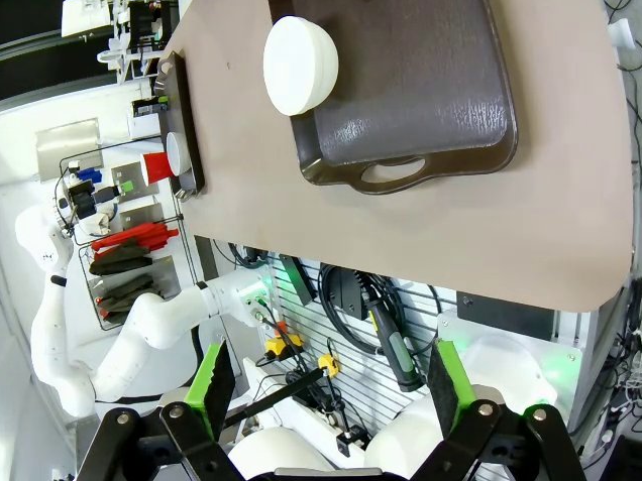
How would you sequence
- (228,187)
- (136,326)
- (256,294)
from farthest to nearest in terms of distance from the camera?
(256,294) > (136,326) > (228,187)

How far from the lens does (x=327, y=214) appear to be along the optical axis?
487mm

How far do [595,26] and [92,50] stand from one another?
13.329 feet

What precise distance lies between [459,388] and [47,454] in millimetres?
4475

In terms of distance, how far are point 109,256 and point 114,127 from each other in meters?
1.359

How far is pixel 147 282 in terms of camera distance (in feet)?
12.598

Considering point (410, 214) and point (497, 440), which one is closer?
point (497, 440)

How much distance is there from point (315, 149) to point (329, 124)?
0.131 feet

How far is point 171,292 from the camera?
401.3 centimetres

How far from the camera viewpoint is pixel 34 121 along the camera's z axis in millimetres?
2694

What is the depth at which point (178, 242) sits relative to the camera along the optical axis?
3958 millimetres

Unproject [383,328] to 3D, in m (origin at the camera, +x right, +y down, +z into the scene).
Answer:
(0.107, 0.152, 0.615)

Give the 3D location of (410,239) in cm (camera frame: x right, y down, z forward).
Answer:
(9.3, -0.1, 37.5)

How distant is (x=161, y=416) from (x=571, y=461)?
0.114 metres

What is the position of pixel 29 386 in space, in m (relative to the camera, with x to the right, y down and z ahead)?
(-3.127, 1.541, 2.801)

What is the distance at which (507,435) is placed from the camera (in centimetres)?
8.4

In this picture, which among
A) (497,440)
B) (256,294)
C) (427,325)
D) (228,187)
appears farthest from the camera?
(256,294)

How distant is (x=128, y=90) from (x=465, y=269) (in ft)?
12.725

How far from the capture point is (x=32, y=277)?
9.672ft

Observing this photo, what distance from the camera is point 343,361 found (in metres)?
0.854

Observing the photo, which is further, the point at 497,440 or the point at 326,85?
the point at 326,85

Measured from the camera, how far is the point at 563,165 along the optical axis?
0.728 feet

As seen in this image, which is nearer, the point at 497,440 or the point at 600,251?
the point at 497,440
